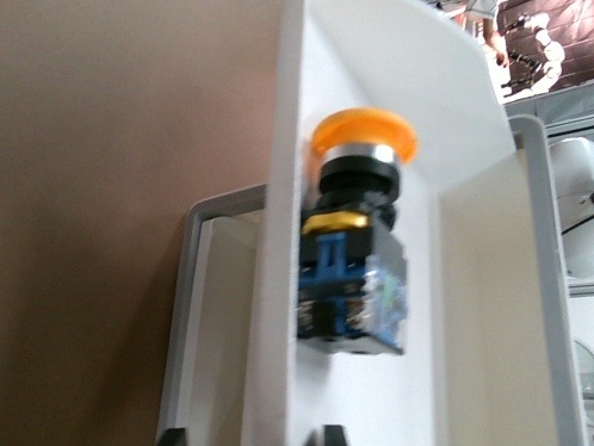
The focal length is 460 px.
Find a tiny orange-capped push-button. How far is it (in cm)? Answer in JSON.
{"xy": [372, 125], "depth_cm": 18.6}
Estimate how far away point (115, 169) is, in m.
0.35
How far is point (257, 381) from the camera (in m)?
0.15
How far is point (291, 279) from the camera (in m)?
0.15
